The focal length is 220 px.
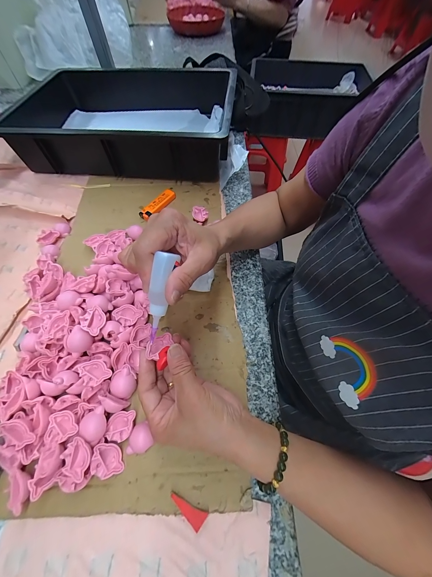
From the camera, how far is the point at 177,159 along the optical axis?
1.394 ft

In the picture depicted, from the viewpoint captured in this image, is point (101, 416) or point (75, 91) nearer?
point (101, 416)

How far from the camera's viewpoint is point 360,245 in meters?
0.212

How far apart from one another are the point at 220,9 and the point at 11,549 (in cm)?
197.0

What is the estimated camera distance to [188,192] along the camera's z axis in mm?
467

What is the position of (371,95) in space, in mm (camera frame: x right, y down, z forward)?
(143, -178, 207)

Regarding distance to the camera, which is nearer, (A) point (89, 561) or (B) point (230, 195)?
(A) point (89, 561)

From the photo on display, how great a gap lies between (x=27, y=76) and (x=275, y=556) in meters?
1.227

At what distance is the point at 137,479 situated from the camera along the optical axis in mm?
235

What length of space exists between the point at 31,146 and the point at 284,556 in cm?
69.7

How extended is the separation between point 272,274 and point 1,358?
1.542 feet

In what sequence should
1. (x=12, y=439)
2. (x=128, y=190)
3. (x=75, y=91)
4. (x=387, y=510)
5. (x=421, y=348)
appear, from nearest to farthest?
(x=421, y=348), (x=387, y=510), (x=12, y=439), (x=128, y=190), (x=75, y=91)

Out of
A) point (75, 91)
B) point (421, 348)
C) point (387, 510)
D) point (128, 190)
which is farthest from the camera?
point (75, 91)

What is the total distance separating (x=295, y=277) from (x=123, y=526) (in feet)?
1.103

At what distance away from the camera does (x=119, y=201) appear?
0.446 metres

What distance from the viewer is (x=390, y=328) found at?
196mm

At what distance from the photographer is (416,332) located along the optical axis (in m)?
0.179

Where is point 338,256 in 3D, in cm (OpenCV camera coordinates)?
(12.8, -3.3, 23.5)

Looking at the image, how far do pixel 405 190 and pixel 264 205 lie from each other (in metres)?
0.204

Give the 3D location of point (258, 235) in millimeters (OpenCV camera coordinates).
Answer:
(65, -80, 343)

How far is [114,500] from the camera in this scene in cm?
22.8

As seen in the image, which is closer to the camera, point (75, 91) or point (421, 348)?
point (421, 348)

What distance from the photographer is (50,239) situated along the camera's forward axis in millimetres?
389
